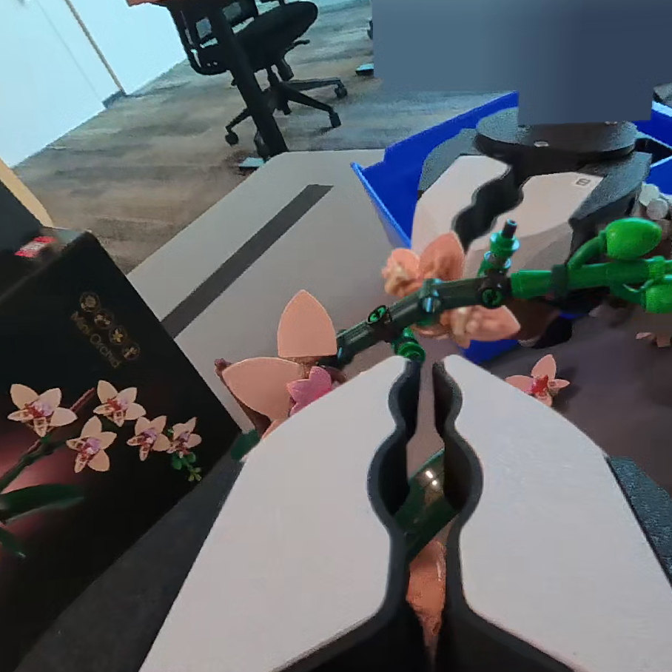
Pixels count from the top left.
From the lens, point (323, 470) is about 9 centimeters away.
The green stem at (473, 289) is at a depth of 17 centimeters.
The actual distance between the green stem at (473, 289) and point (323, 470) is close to 10 centimeters.
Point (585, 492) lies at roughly 8 centimeters from the camera.
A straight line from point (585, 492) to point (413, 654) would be 25 centimeters long.
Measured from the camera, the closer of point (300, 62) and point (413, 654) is point (413, 654).
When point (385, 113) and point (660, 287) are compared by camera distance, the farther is point (385, 113).
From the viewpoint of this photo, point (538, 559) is 7 centimeters away.
